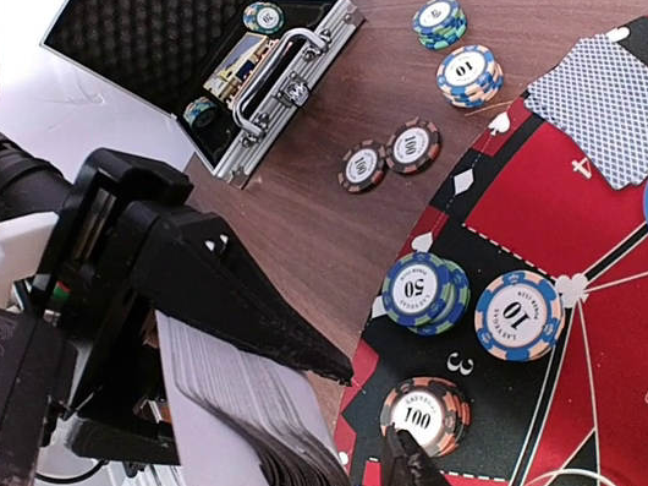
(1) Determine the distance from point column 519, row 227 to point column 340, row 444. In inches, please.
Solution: It's about 5.9 in.
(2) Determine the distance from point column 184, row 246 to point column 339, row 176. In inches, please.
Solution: It's about 8.0 in.
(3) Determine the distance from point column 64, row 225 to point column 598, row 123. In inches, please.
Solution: It's about 9.2 in.
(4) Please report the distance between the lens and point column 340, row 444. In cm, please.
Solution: Approximately 21.5 cm.
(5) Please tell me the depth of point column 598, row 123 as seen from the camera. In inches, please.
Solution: The depth is 6.9 in.
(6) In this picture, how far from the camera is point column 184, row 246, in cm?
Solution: 10.2 cm.
